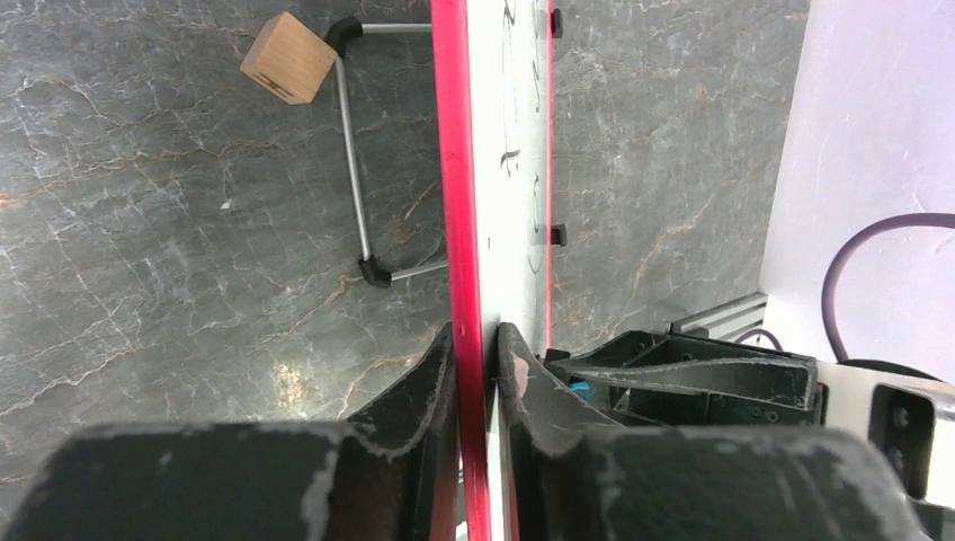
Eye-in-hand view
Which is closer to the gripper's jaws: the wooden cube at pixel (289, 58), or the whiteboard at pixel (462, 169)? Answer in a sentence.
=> When the wooden cube at pixel (289, 58) and the whiteboard at pixel (462, 169) are compared by distance to the fingertips, the closer is the whiteboard.
